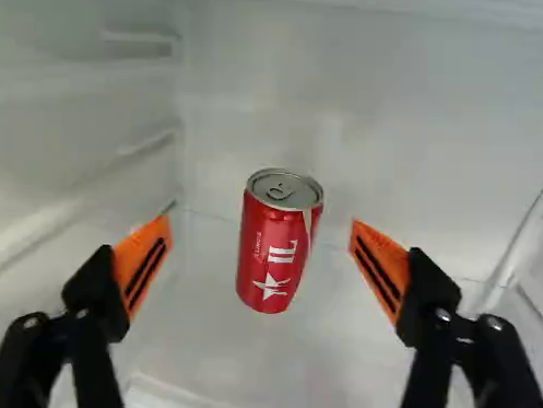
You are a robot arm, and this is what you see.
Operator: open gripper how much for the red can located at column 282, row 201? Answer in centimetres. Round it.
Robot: 5cm
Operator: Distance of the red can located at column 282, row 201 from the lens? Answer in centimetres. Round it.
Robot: 17cm
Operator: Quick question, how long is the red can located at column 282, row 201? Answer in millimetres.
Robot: 107mm
